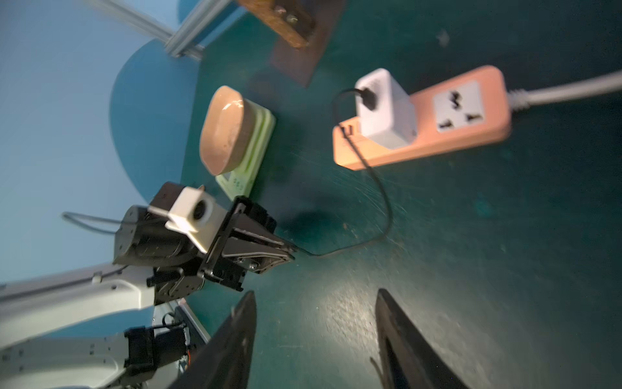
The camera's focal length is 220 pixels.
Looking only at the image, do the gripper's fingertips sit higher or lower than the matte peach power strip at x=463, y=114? Lower.
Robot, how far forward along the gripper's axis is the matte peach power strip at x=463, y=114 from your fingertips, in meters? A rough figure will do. 0.12 meters.
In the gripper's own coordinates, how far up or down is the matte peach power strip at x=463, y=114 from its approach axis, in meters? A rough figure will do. 0.06 meters up.
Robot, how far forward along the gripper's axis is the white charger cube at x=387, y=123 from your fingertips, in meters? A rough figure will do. 0.11 meters.
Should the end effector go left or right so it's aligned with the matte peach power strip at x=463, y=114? Right.
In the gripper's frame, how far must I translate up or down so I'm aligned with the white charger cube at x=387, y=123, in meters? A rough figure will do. 0.05 meters up.
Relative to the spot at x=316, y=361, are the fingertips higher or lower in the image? Higher.
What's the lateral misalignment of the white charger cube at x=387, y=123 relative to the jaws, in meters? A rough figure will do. 0.06 meters right.
